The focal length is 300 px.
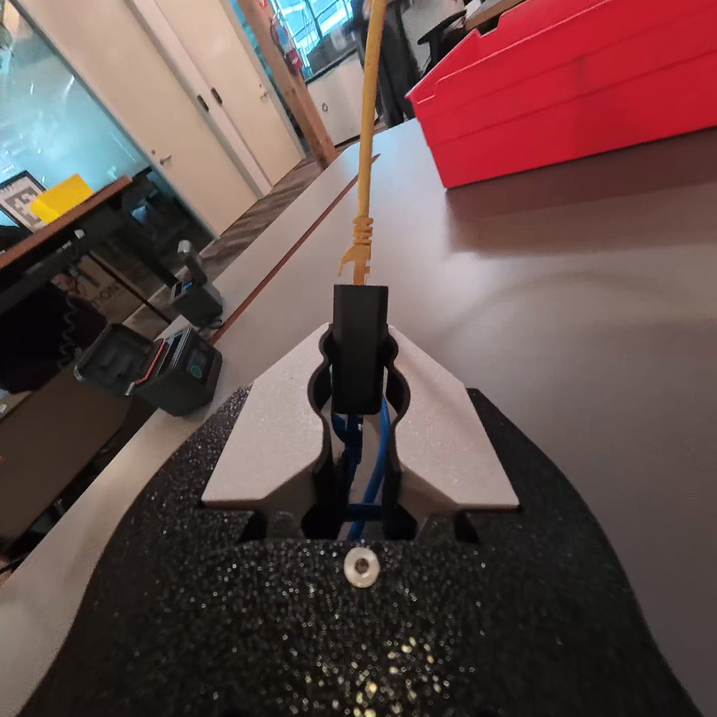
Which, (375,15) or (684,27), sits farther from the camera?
(684,27)

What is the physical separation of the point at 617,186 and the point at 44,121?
13.894ft

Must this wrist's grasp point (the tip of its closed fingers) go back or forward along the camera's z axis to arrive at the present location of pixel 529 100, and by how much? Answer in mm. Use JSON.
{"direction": "forward", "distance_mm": 108}

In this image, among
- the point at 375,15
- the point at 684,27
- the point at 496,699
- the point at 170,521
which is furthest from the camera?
the point at 684,27

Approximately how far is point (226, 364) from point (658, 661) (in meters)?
0.340

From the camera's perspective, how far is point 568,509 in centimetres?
6.2

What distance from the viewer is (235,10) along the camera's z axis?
3.793 meters

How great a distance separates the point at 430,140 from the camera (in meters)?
0.322

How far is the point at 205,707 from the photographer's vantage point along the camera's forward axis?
37 mm

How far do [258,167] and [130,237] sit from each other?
3.241m

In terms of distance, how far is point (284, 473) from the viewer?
0.068 meters

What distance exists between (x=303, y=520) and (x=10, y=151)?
4.065 metres

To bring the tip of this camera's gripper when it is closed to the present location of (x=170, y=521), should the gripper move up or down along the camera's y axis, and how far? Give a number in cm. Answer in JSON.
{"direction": "down", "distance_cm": 4.7}

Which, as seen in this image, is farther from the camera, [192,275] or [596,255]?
[192,275]

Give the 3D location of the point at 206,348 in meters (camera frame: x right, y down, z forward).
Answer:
(-0.159, -0.010, 0.315)

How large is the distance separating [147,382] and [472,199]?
1.199ft

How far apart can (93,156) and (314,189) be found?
3.685 meters

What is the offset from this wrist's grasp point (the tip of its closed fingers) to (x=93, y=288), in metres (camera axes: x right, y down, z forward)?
(-2.674, -0.692, 2.888)

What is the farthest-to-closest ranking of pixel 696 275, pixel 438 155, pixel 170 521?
pixel 438 155 > pixel 696 275 > pixel 170 521

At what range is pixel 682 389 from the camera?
13.4 cm

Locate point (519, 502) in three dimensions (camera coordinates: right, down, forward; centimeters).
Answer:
(3.4, 3.0, 6.4)

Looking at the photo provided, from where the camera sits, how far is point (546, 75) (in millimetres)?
243

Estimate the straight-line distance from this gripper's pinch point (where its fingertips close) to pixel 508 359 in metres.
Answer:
0.096

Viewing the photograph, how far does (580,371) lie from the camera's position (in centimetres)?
15.8

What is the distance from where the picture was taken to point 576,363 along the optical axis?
16.2 cm

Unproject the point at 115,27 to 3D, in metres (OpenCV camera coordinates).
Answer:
(-2.330, -3.181, 2.890)

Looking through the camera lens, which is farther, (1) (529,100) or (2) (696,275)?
(1) (529,100)
